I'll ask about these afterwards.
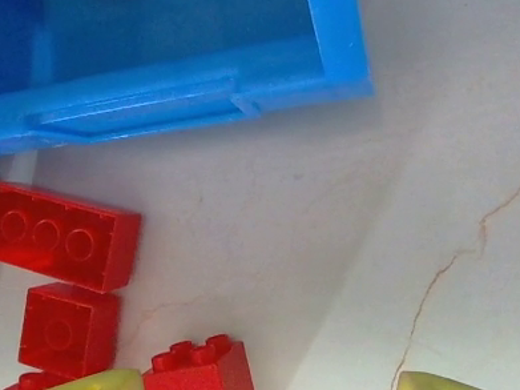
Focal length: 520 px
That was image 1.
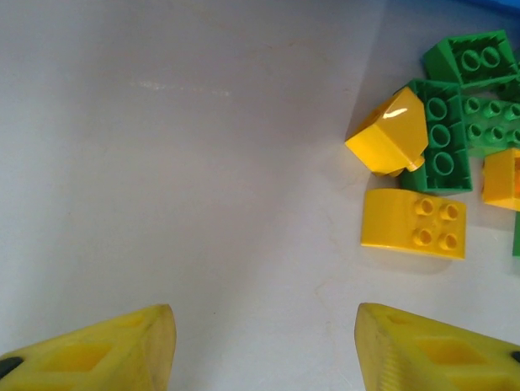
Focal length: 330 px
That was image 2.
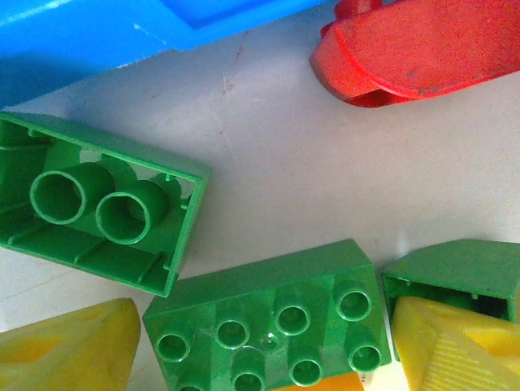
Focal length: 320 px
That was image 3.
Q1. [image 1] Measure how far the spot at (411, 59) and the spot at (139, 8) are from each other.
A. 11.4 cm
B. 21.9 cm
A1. A

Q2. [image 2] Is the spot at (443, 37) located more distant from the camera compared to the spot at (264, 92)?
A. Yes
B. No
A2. A

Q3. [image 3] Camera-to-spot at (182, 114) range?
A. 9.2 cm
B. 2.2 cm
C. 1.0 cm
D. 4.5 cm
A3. A

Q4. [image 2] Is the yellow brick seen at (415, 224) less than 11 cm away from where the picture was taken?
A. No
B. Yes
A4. A

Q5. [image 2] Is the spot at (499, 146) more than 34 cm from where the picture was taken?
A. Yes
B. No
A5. B

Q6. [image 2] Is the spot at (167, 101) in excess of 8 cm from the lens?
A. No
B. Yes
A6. B

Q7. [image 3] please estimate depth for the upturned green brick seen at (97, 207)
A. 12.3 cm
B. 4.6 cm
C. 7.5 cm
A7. C

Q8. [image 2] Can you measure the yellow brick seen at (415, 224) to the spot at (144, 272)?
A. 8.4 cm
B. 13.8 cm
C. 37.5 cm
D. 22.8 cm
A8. B

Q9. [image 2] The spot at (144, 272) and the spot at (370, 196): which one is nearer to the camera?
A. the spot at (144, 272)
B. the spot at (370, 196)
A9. A

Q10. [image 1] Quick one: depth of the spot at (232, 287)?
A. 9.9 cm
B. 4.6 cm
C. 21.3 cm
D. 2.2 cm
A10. C

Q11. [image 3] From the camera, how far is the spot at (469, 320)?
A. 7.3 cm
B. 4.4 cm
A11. A

